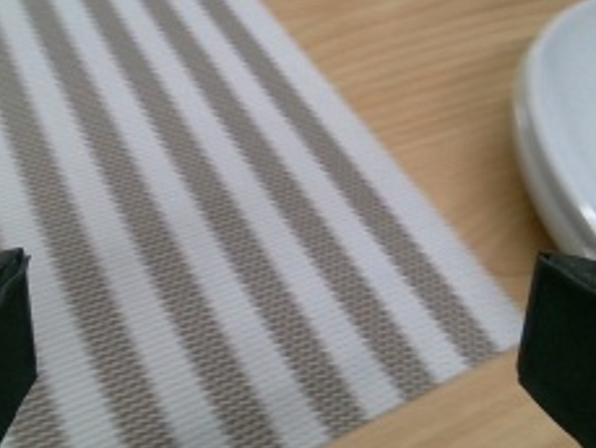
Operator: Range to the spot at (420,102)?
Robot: About 8.8 in.
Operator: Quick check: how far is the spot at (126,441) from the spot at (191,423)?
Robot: Around 0.6 in.
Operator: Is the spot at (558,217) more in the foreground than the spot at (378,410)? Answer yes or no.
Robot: No
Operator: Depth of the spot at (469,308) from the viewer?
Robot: It's about 6.7 in away.
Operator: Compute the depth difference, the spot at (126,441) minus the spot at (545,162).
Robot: Roughly -2.1 in.
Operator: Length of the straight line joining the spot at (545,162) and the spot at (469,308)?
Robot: Somewhere around 1.9 in.
